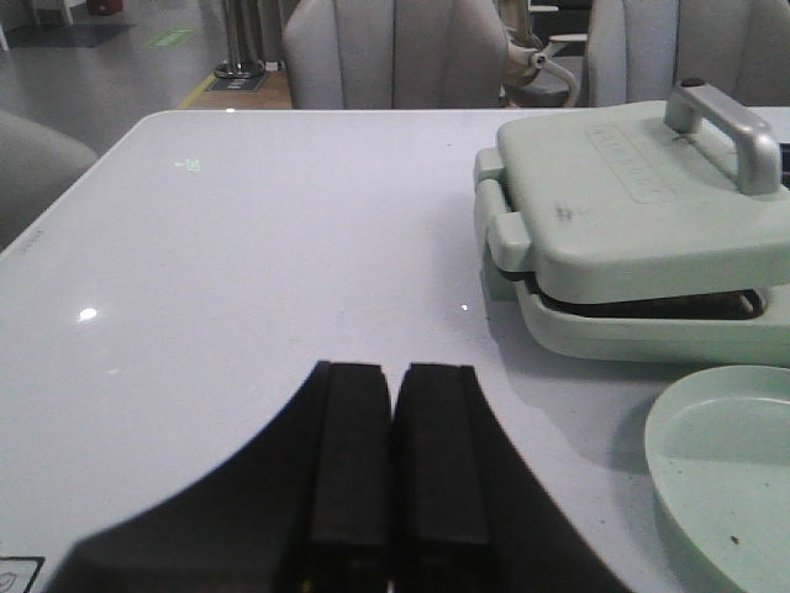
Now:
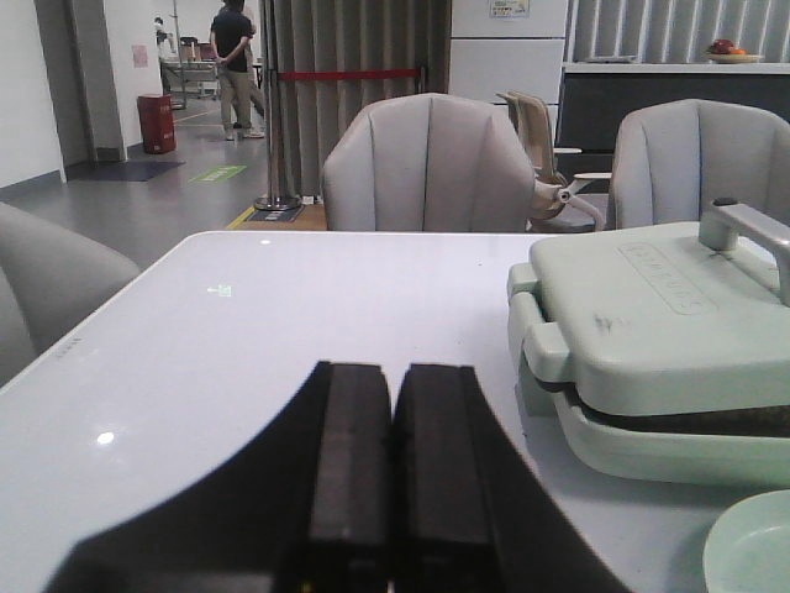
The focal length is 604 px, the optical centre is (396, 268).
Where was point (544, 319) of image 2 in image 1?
[509, 207]
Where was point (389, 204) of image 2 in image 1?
[356, 75]
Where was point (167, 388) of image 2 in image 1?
[137, 282]
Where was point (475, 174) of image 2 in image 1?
[446, 41]
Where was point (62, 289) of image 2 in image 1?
[16, 180]
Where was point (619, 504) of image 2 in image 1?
[571, 380]
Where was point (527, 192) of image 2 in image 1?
[500, 61]
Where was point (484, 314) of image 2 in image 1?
[452, 198]
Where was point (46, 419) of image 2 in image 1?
[17, 317]
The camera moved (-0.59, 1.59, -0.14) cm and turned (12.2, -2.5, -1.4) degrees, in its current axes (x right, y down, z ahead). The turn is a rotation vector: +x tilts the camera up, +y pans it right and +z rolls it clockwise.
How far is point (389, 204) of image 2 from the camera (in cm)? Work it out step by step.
Match in image 1: (356, 75)
Lens distortion: small
Corrected for the turn = (356, 75) rotated by (-12.2, 2.5, 1.4) degrees = (387, 209)
Shift in y = 209 − 204 = 5 px, too small to triangulate
Depth ≈ 149.0 cm
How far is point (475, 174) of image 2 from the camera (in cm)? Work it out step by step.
Match in image 1: (446, 41)
Lens distortion: small
Corrected for the turn = (446, 41) rotated by (-12.2, 2.5, 1.4) degrees = (473, 180)
Shift in y = 180 − 174 = 6 px, too small to triangulate
Depth ≈ 143.6 cm
